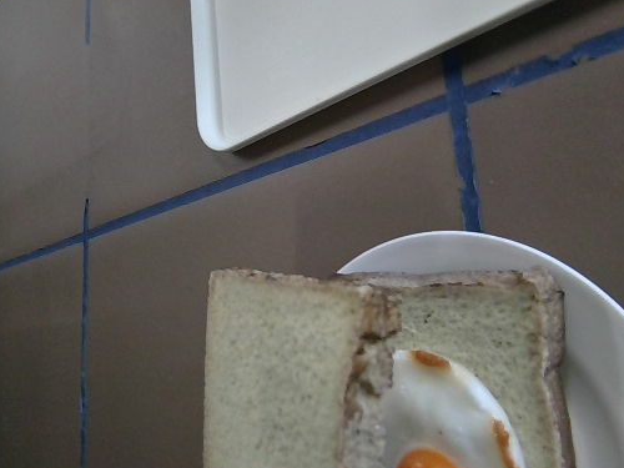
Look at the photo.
| farther-by the spot at pixel (45, 330) vs the spot at pixel (550, 197) | 34.0 cm |
| range delta the spot at pixel (416, 78) minus the spot at pixel (478, 413) | 8.7 cm |
| the spot at pixel (454, 322) distance from lens | 23.9 cm |
| estimated depth of the spot at pixel (137, 433) | 46.8 cm |
| distance from camera to the spot at pixel (290, 125) | 38.2 cm |
| the spot at pixel (45, 330) to the spot at pixel (137, 433) dist | 20.4 cm |
